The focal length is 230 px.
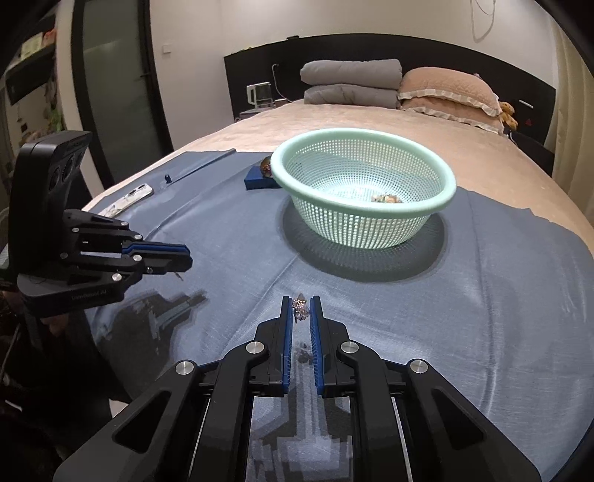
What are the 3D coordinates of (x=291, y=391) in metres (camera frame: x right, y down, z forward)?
(-0.003, 0.100, 0.137)

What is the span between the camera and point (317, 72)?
3.634 ft

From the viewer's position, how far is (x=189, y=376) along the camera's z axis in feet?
0.198

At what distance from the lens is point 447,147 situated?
0.484m

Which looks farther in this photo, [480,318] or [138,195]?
[138,195]

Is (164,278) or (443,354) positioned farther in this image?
(164,278)

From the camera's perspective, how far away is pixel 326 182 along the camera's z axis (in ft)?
1.063

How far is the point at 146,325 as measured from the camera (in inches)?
7.30

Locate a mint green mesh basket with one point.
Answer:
[362,145]

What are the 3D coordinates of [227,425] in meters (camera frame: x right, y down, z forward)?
(-0.018, 0.046, 0.044)

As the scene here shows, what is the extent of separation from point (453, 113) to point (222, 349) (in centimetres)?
150.2

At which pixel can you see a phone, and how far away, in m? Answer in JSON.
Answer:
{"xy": [128, 202], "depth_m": 0.393}

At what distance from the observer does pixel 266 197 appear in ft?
1.073

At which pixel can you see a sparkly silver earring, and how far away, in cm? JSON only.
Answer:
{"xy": [300, 308], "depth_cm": 12.2}

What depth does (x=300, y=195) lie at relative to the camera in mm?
184

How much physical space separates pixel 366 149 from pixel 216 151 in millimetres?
424

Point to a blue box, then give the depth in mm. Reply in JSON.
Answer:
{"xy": [260, 180], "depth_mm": 347}

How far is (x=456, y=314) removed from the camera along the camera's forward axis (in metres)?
0.157

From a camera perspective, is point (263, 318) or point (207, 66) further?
point (207, 66)

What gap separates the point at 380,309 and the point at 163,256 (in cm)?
18.2

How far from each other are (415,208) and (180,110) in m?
2.069
